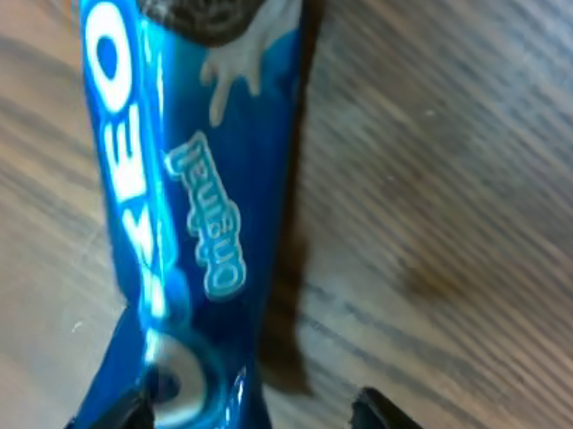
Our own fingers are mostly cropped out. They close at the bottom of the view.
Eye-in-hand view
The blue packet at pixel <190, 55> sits 7.0 cm from the gripper's fingertips.
